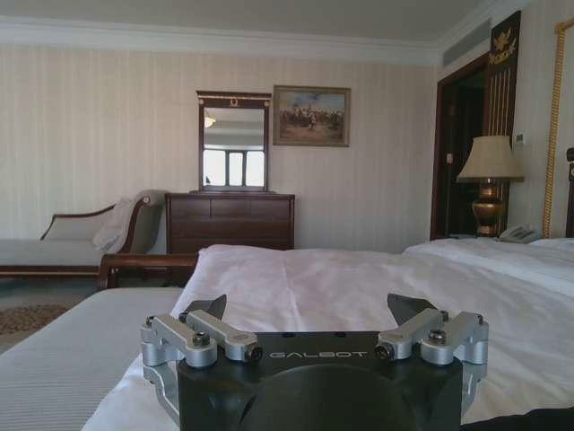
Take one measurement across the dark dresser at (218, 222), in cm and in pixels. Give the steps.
Actual size ≈ 111.6 cm
Endpoints: (167, 222), (293, 222)
Apparent size = 293 − 167 = 126 px
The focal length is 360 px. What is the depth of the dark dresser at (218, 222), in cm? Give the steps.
Distance from the camera = focal length × actual size / apparent size = 360 × 111.6 / 126 = 318.9 cm
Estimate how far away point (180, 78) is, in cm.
347.3
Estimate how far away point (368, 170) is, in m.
3.730
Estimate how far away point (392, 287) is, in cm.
104.3
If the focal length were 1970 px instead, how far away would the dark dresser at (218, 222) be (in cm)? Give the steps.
Distance from the camera = focal length × actual size / apparent size = 1970 × 111.6 / 126 = 1744.9 cm
